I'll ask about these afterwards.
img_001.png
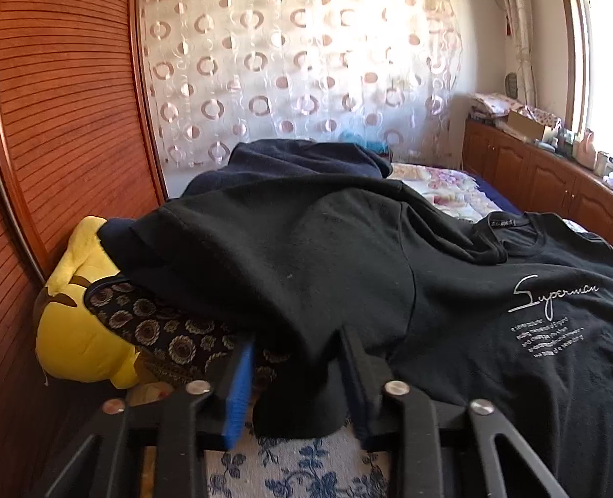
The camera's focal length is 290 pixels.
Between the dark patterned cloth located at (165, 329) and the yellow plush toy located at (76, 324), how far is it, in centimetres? 35.8 cm
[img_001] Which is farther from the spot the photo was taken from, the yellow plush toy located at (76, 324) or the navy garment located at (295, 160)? The yellow plush toy
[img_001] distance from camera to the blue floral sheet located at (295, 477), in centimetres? 13.5 cm
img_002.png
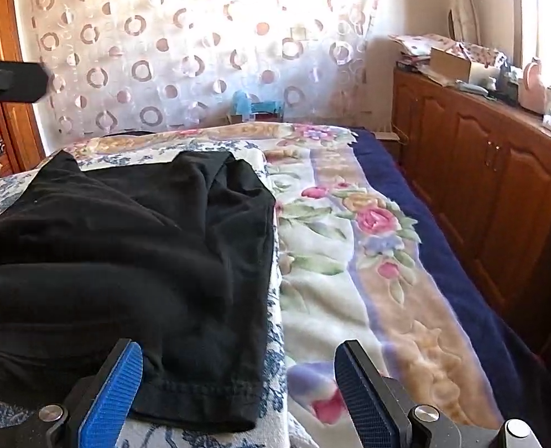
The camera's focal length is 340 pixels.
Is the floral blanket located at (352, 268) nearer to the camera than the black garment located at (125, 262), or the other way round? The black garment
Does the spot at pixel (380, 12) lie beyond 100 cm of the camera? Yes
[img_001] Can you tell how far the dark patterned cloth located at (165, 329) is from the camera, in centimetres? 14.1 cm
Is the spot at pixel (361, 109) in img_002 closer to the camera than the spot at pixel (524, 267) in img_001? No
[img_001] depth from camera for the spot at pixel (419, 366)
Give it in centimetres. 18.4 cm
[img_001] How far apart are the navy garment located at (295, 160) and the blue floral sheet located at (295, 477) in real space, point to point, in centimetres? 25.8 cm
